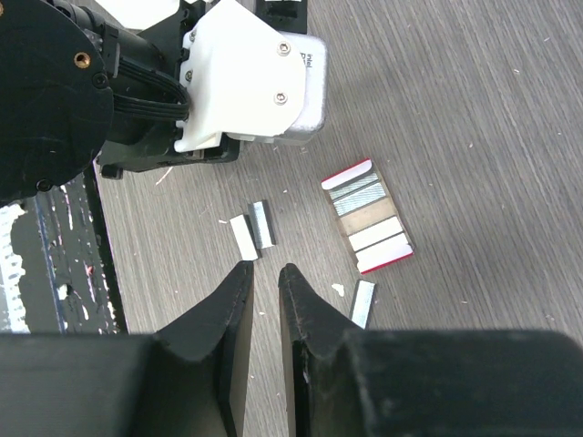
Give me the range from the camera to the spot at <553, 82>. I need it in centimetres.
Depth: 25.3 centimetres.
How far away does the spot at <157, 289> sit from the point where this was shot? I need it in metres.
The camera is 0.331 metres from the spot at <157, 289>.
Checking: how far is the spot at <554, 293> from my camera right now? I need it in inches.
Its depth is about 9.7 inches.
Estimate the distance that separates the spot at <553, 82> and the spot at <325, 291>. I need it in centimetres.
It comes to 19.9 centimetres.
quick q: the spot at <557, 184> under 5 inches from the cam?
no
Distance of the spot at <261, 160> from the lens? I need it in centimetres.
Roughly 30.9 centimetres from the viewpoint.
